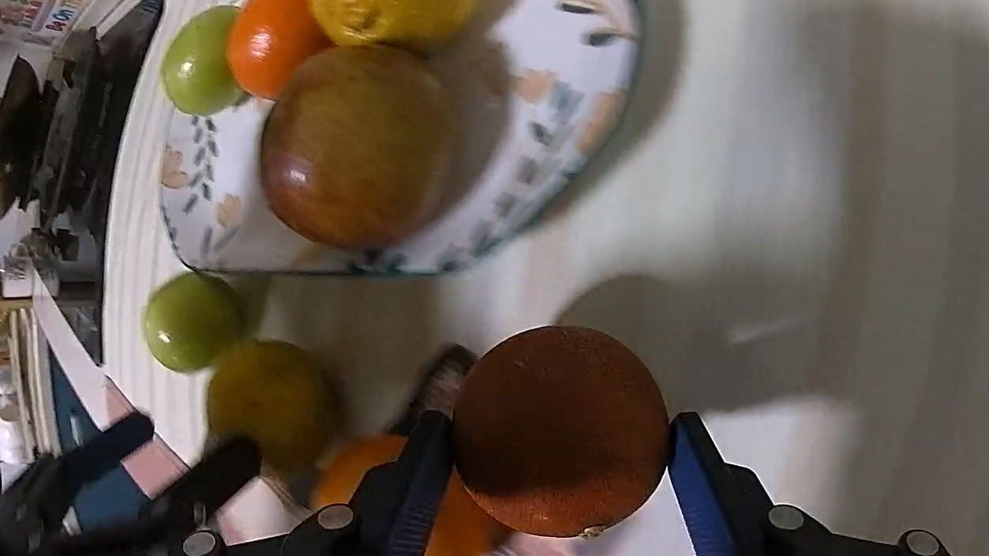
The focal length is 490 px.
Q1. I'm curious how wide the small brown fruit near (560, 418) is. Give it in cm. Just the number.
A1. 4.8

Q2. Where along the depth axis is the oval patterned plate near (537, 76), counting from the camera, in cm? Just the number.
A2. 15.1

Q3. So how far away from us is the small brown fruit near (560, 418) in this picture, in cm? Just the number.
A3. 9.9

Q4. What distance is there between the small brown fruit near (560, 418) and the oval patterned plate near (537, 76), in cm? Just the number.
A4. 11.1

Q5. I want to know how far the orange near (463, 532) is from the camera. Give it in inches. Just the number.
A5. 5.5

